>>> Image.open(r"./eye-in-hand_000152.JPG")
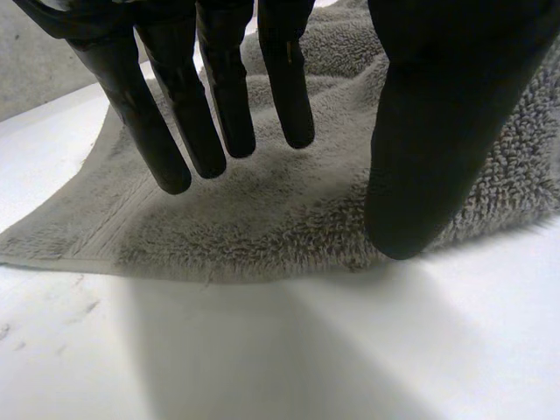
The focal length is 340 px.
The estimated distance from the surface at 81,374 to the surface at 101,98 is 48.7 cm.
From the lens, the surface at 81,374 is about 11.8 cm away.
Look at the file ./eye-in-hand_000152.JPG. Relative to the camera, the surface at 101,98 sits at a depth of 50.3 cm.
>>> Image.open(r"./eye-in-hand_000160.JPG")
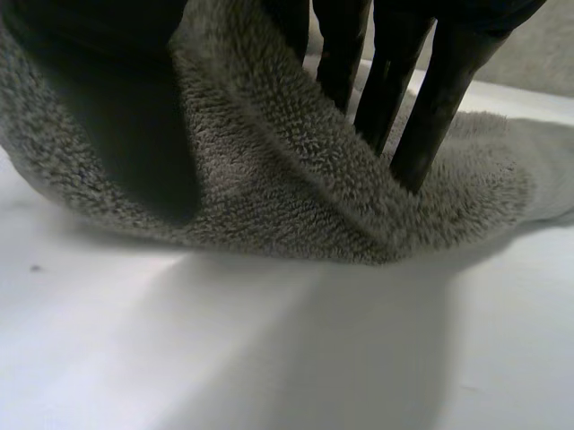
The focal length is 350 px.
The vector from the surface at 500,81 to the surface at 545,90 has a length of 6.6 cm.
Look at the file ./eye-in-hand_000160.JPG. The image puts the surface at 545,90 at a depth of 54.8 cm.
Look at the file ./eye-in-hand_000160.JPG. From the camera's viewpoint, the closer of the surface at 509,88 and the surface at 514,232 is the surface at 514,232.
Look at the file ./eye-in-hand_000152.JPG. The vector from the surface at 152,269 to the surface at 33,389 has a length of 5.7 cm.
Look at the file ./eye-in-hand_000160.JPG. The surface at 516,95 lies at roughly 52.7 cm from the camera.
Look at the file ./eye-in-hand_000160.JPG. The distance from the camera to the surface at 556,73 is 53.3 cm.
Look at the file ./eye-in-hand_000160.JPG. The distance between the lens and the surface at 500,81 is 57.9 cm.
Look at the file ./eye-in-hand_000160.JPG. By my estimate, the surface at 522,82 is 56.2 cm from the camera.
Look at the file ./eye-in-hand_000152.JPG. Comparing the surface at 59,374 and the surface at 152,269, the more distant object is the surface at 152,269.
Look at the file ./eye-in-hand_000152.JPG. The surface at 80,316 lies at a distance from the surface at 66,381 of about 2.8 cm.
